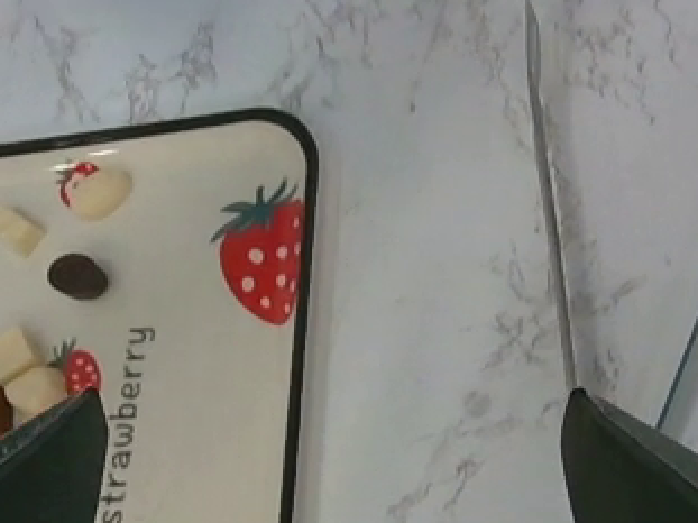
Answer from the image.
Operator: Check which of the point at column 342, row 214 and the point at column 667, row 360 is farther from the camera.
Robot: the point at column 342, row 214
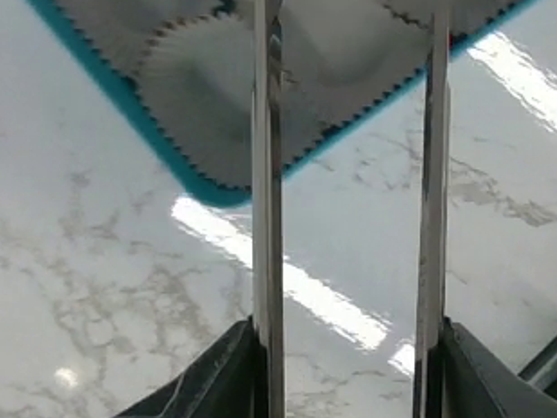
Operator: Check which of the point at column 556, row 145 and the point at column 240, row 381 is farther from the camera.
Robot: the point at column 556, row 145
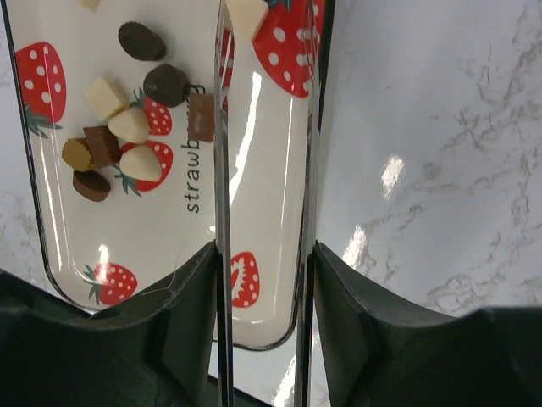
Operator: Check which of the point at column 331, row 297 and the point at column 473, row 104 is farther from the camera.
Robot: the point at column 473, row 104
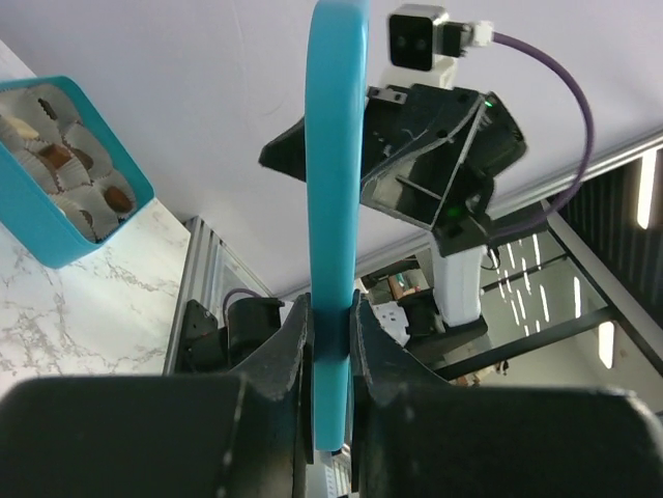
Operator: Check which of the point at column 50, row 108 and the point at column 379, row 362 is farther from the camera.
Robot: the point at column 50, row 108
